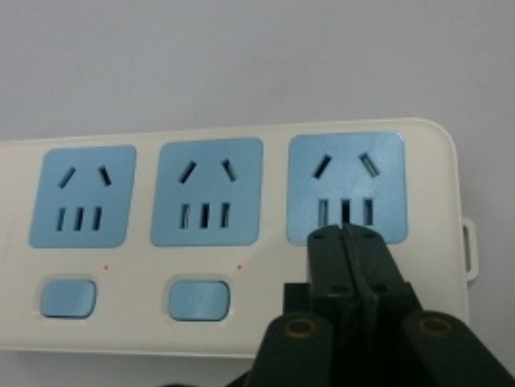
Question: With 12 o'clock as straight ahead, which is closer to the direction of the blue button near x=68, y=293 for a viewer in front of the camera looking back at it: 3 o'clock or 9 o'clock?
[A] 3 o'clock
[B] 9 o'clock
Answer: A

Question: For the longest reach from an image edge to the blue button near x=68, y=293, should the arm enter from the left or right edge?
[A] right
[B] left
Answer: A

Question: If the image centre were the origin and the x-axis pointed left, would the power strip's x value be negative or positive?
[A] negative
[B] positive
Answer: B

